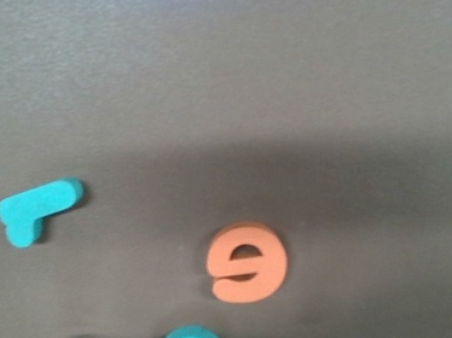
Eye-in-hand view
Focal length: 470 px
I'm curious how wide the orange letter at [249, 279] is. 1.0 inches
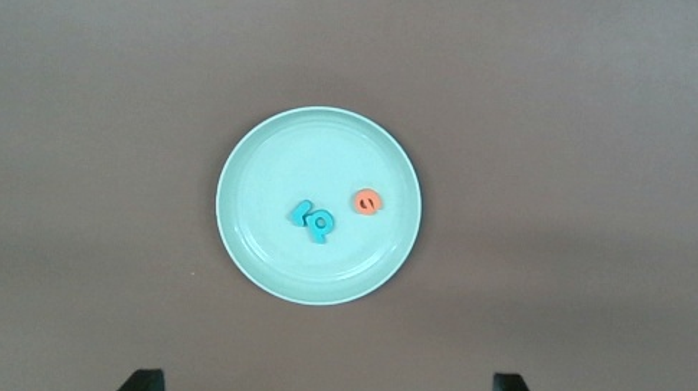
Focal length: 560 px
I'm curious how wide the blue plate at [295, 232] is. 7.8 inches
